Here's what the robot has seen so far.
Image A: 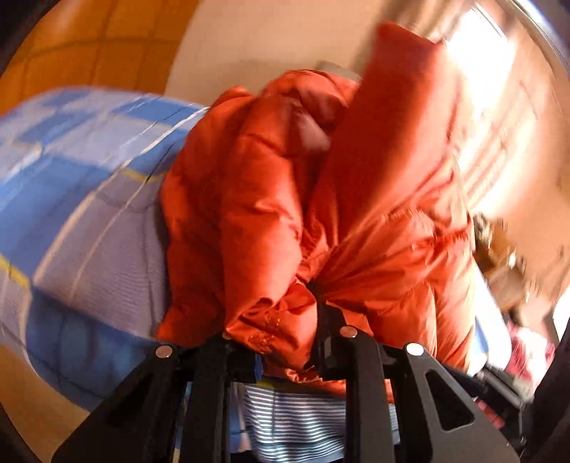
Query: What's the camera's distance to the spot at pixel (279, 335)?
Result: 8.2 cm
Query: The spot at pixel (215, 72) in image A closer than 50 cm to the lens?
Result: No
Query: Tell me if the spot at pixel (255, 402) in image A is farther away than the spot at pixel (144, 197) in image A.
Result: No
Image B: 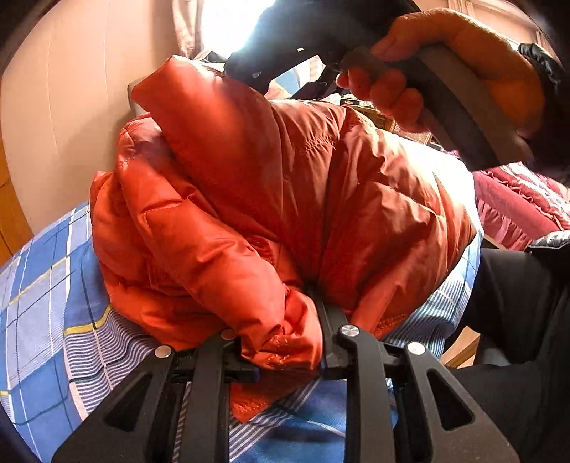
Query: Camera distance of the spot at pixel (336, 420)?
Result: 8.9 cm
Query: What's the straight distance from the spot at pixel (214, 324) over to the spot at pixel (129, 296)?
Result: 6.4 cm
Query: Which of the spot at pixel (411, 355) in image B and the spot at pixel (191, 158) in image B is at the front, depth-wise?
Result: The spot at pixel (411, 355) in image B
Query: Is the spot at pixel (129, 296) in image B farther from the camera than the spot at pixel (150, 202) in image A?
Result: No
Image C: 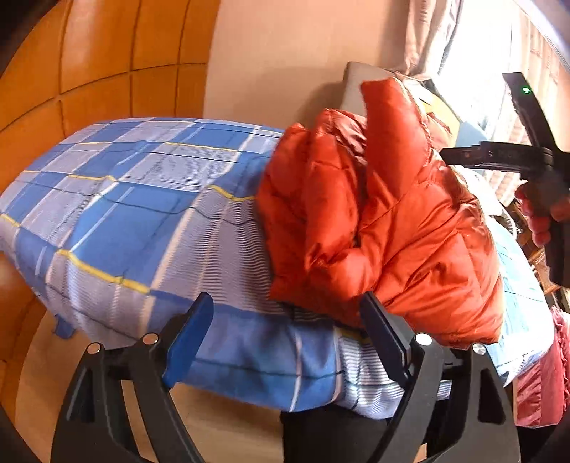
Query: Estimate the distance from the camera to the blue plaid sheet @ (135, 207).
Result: 21.8 cm
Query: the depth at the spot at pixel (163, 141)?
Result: 35.6 cm
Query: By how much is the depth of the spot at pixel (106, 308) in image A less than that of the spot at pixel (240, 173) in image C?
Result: 21.1 cm
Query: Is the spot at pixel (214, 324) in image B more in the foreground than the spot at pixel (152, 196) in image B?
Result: No
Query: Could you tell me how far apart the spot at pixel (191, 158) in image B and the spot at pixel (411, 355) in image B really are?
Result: 12.5 cm
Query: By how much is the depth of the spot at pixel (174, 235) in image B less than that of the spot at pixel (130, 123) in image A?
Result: 17.4 cm
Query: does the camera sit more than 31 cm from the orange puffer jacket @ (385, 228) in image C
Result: No
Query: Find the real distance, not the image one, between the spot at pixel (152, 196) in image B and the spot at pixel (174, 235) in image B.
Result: 2.1 cm
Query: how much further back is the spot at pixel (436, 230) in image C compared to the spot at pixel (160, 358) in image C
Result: 6.9 cm
